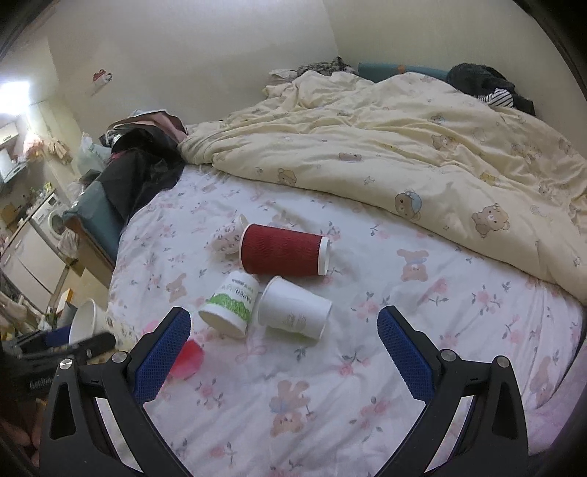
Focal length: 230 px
### What distance is the point at (322, 154) from the camera at? Round it. Write numbers in words.
forty-seven centimetres

### between the point at (135, 181) and the point at (313, 214) which is further from camera
the point at (135, 181)

### What's the distance to the point at (221, 391) from the camera position? Round it. Write numbers in words.
twenty-five centimetres

### Distance, the point at (135, 181) to the point at (192, 192)? Round it. Write numbers in words.
thirty-four centimetres

### Camera distance of the point at (192, 192)? Round it. Write numbers in words.
sixty-six centimetres

### The point at (367, 162) closer than the point at (398, 79)?
yes

